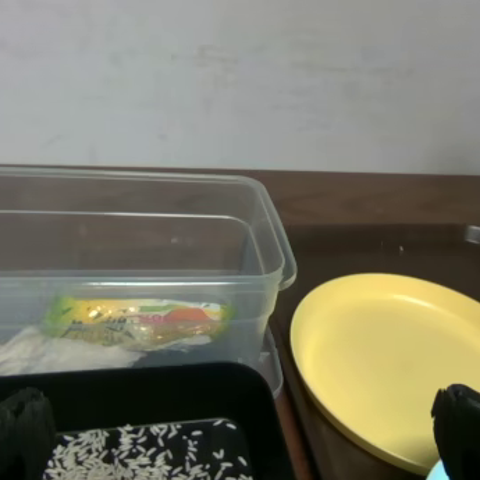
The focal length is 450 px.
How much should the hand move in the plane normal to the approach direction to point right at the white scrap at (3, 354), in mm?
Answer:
Left 144 mm, then down 104 mm
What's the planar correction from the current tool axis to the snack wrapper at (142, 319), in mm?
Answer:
Left 64 mm, then down 99 mm
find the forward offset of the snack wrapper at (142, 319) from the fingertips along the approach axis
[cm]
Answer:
17.6 cm
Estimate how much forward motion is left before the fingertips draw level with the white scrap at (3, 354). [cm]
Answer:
14.7 cm
